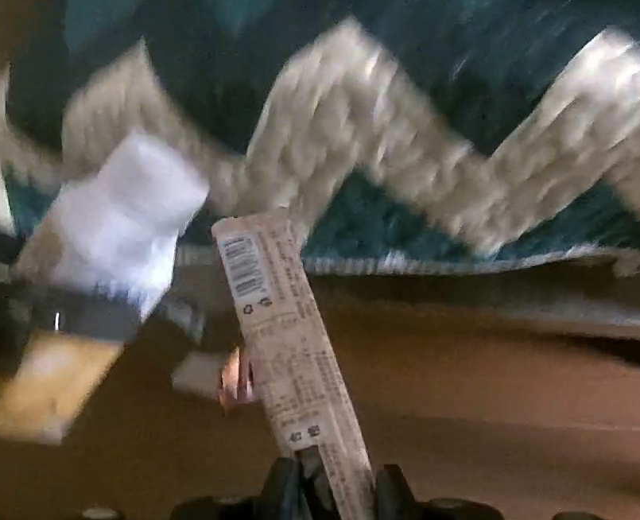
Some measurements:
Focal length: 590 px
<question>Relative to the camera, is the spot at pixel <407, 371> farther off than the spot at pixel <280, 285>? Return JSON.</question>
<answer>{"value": true}</answer>
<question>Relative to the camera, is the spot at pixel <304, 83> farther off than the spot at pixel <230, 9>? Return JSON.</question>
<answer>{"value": false}</answer>
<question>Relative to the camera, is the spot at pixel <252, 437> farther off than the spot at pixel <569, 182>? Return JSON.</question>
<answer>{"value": true}</answer>
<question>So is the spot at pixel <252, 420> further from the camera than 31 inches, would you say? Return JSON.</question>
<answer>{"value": false}</answer>
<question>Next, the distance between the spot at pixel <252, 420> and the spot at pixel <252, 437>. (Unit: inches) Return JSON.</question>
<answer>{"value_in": 0.8}</answer>
